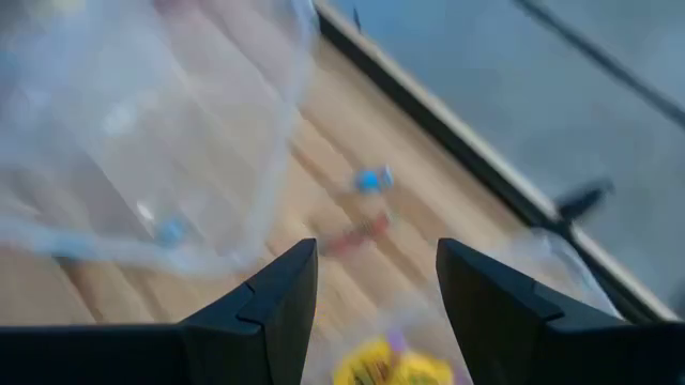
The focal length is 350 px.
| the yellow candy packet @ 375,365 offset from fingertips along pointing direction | 0.158 m |
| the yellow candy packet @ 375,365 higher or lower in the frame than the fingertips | lower |
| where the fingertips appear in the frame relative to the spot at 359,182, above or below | below |
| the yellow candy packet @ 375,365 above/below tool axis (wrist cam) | 0.217 m down |
